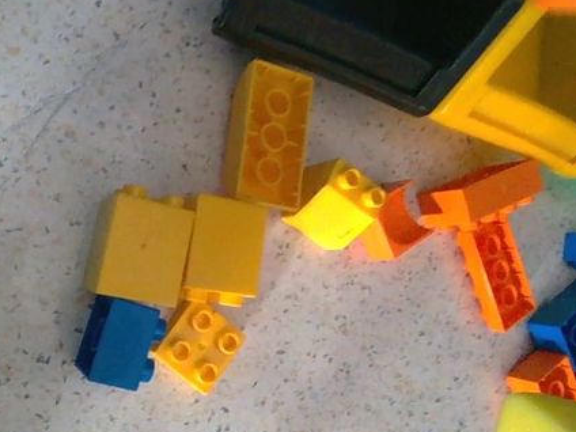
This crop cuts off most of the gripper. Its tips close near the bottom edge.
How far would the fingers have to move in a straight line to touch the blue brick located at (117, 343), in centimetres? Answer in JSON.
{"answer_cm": 10.9}
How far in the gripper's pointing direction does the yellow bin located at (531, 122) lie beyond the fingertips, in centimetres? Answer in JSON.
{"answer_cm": 21.0}
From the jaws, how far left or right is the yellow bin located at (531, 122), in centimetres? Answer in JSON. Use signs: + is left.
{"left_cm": -15.9}
